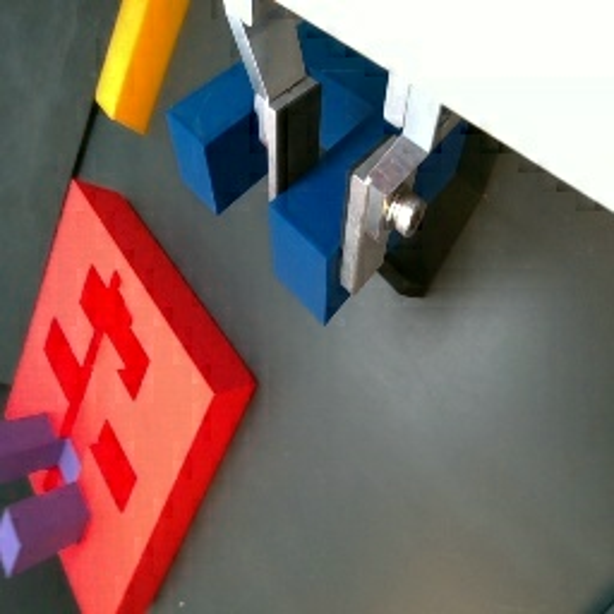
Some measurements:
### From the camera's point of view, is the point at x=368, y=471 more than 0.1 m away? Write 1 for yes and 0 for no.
1

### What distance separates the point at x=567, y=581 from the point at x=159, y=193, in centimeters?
My estimate is 38.5 cm.

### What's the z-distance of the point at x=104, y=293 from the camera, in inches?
The depth is 14.3 in.

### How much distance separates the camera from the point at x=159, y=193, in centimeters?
37.2 cm or so.

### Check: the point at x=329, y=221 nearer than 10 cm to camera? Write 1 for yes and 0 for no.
0

